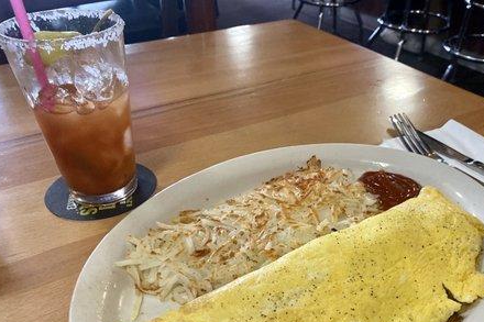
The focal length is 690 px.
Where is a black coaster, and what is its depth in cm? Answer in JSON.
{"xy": [98, 211], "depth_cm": 54.4}
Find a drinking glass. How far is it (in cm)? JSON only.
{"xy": [78, 97], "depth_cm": 51.2}
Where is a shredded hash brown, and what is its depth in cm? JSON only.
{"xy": [244, 231], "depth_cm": 51.2}
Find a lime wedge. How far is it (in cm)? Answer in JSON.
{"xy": [56, 45], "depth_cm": 48.2}
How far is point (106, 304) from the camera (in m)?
0.445
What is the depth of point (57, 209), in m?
0.544
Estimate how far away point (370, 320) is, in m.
0.436
